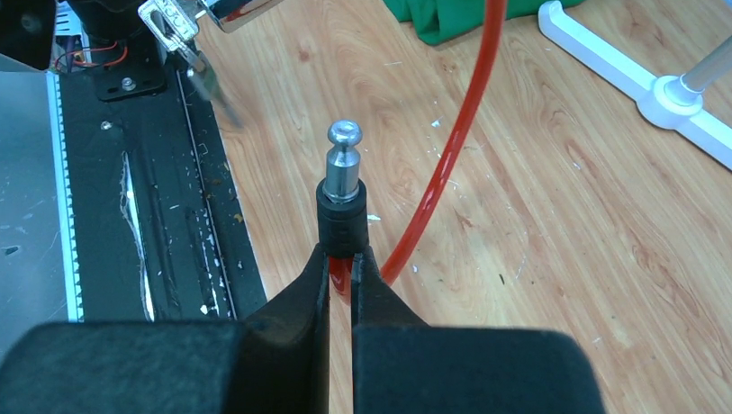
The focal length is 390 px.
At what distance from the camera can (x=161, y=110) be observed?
0.409m

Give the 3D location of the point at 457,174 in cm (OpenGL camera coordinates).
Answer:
(9.7, 3.5, -40.8)

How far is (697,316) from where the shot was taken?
370 millimetres

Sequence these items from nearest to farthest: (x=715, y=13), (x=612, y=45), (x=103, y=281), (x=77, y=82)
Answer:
1. (x=103, y=281)
2. (x=77, y=82)
3. (x=612, y=45)
4. (x=715, y=13)

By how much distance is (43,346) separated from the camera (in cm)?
3.2

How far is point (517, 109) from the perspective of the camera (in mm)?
445

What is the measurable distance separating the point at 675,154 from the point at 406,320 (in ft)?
1.658

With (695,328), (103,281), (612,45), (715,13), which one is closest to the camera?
(103,281)

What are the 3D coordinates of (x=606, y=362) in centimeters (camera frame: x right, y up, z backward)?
(21.6, -14.0, -34.8)

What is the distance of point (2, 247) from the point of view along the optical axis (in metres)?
0.340

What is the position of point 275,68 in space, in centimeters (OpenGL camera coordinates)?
(-10.4, 15.9, -44.1)

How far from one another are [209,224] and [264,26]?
255 millimetres

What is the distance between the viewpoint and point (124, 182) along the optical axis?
37.1cm

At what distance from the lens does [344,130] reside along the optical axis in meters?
0.113

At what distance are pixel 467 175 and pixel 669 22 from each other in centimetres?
38.7

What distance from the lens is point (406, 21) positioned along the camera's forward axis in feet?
1.585

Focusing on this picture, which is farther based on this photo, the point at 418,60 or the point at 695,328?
the point at 418,60

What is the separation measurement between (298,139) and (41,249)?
0.255 metres

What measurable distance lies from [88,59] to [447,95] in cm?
40.3

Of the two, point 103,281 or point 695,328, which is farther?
point 695,328

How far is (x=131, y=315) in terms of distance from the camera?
0.328 metres

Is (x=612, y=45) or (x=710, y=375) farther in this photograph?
(x=612, y=45)

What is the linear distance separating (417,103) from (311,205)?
170 mm
